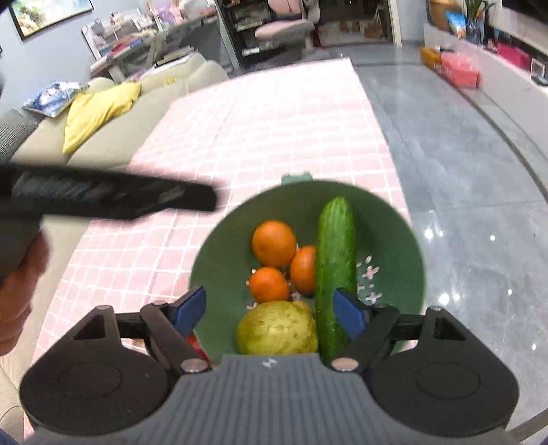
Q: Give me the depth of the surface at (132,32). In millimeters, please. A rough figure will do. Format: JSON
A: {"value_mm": 1363}
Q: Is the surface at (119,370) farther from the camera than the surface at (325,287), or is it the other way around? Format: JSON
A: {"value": "surface at (325,287)"}
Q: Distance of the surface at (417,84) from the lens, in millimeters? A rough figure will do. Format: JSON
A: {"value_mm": 1286}
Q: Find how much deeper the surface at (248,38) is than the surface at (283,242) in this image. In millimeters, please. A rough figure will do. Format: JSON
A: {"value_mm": 1840}
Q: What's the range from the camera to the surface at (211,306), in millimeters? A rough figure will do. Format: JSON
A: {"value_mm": 223}
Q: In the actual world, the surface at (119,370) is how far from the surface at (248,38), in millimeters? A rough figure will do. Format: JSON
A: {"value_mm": 2868}
